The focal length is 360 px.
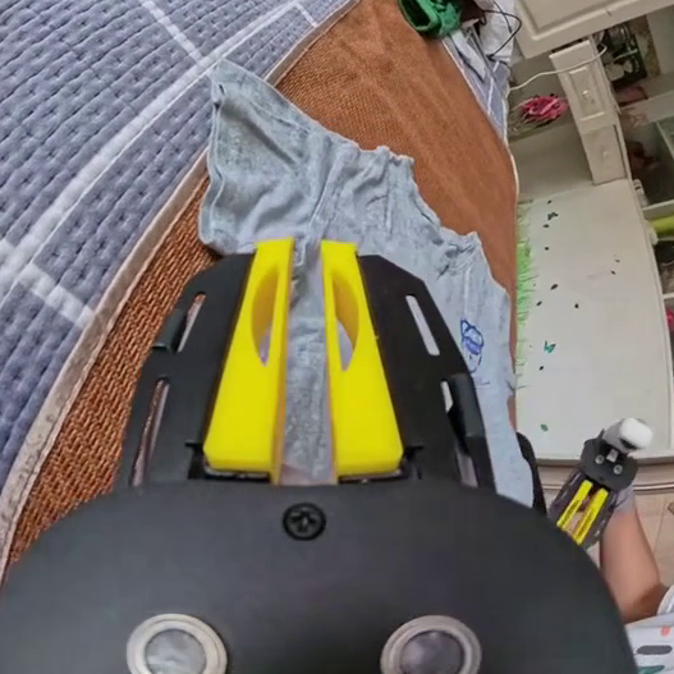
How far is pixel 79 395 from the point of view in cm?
27.7

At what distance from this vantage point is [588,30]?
153.2 centimetres

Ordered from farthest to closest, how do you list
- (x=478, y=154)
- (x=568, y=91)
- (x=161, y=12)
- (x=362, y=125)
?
1. (x=568, y=91)
2. (x=478, y=154)
3. (x=362, y=125)
4. (x=161, y=12)

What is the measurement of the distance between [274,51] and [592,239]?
331.5 centimetres

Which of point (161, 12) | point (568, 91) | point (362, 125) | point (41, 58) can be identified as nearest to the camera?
point (41, 58)

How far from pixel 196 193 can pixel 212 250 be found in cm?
7.0

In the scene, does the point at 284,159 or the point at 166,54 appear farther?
the point at 284,159

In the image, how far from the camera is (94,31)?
0.796 ft

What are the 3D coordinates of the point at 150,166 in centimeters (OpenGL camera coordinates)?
(-20.3, 17.5, -32.2)

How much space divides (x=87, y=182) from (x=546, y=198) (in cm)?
394.6

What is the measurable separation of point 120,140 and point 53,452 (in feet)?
1.046

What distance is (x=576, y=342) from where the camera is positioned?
99.80 inches

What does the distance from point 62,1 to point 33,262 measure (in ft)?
1.032

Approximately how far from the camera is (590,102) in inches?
77.73

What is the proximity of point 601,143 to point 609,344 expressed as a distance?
172.3 cm

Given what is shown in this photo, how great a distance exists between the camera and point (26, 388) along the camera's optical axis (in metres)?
0.241

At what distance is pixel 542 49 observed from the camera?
5.887 feet

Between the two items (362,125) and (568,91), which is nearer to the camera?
(362,125)

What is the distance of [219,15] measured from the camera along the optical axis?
0.371 m

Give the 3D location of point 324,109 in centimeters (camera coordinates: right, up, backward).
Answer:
(-1.9, 40.7, -55.9)

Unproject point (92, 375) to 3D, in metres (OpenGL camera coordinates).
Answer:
(-0.221, -0.046, -0.286)

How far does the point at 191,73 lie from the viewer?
0.349 m

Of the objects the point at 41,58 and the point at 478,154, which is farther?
the point at 478,154
